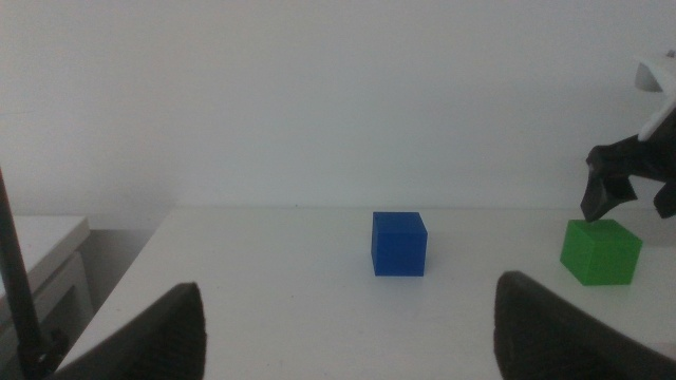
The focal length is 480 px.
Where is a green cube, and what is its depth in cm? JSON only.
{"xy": [600, 251], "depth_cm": 46.8}
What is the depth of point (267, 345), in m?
0.403
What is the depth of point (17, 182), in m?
0.648
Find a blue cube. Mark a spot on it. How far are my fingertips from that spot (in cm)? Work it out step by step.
Where the fingertips would meet: at (358, 307), depth ≈ 11.9 cm
Blue cube: at (398, 243), depth ≈ 48.3 cm
Forward = object depth - fingertip depth = 48.3 - 11.9 = 36.4 cm
Right of the fingertips ≈ 5.2 cm
Down from the fingertips ≈ 2.3 cm
Total distance = sqrt(forward^2 + right^2 + down^2) = sqrt(36.4^2 + 5.2^2 + 2.3^2) = 36.8 cm
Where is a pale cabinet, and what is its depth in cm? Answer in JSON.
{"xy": [43, 263], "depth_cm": 55.2}
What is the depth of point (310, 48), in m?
0.579
